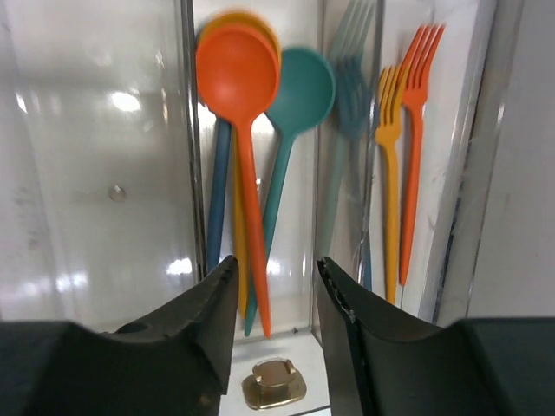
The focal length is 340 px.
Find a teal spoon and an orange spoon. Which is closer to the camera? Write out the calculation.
Teal spoon: pixel (303, 103), depth: about 18.2 cm
Orange spoon: pixel (238, 65), depth: about 16.2 cm
Depths: 16.2 < 18.2
Closer to the camera: orange spoon
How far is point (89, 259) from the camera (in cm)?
18.5
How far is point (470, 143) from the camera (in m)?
0.270
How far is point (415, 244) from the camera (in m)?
0.249
